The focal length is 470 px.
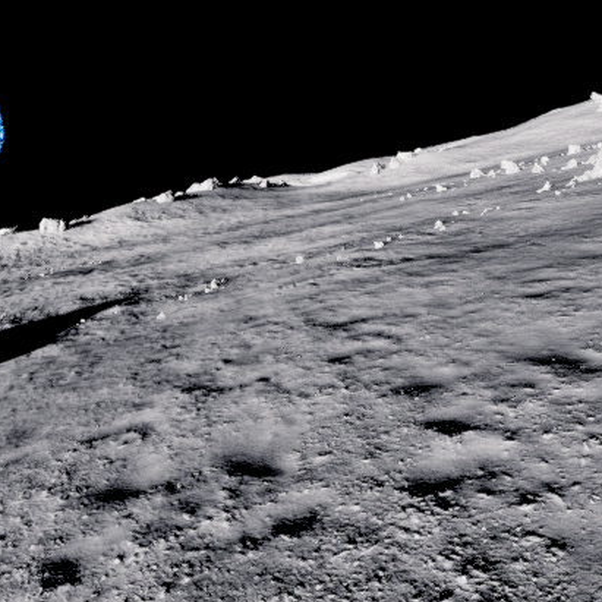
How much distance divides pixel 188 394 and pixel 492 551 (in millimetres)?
6416

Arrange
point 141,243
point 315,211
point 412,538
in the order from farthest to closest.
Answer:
point 141,243 → point 315,211 → point 412,538

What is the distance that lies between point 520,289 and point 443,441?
562 centimetres

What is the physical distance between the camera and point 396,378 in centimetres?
693

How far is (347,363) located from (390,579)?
4.59 metres

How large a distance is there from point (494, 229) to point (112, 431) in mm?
14866

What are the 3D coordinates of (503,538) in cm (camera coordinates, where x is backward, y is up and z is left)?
(-358, -183, -157)

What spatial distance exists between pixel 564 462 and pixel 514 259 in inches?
350

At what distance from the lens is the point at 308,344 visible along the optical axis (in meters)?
9.71

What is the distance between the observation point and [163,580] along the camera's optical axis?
4.40m

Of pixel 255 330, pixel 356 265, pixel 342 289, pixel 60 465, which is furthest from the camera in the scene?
pixel 356 265

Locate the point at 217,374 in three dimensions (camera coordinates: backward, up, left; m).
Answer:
(-9.61, -1.41, 1.57)

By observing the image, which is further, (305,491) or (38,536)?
(38,536)

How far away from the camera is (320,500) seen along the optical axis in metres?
4.75

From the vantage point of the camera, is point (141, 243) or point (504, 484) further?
point (141, 243)

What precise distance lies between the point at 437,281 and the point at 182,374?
6.50 meters

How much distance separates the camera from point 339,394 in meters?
6.97

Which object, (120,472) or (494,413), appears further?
(120,472)

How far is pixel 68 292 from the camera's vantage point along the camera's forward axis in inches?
1269

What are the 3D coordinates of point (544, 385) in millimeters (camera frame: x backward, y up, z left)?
(-5496, -1040, -2993)

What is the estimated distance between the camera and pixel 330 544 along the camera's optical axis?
13.6ft

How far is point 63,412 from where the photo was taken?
33.1 ft

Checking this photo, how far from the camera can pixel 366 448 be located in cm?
536
